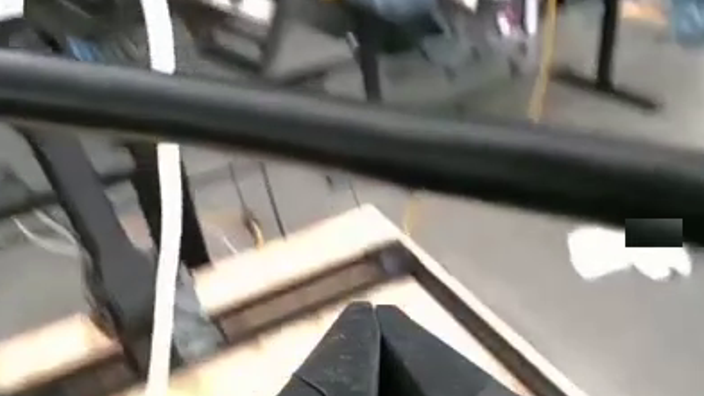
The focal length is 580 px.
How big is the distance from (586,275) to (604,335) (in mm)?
290

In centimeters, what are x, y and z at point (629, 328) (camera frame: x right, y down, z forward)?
(83.3, 39.5, 175.9)

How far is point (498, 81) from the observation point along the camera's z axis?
3611 millimetres

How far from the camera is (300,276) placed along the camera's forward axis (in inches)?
32.47

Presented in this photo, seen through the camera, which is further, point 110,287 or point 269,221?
point 269,221

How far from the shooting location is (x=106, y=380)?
69.0 centimetres

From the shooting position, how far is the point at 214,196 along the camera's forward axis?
2802 millimetres

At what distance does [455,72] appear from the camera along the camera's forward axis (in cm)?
381.8

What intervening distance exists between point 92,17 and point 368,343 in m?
0.19

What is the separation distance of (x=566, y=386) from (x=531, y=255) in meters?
1.57

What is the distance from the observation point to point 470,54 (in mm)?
3948

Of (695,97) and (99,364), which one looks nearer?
(99,364)

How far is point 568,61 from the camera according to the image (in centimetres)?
373.1

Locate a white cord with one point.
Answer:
(171,208)

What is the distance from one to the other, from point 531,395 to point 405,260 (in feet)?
0.88

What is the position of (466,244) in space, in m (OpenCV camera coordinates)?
(0.434, 0.180, 2.225)

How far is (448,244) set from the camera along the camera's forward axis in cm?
224.0

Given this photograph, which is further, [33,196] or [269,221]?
[269,221]
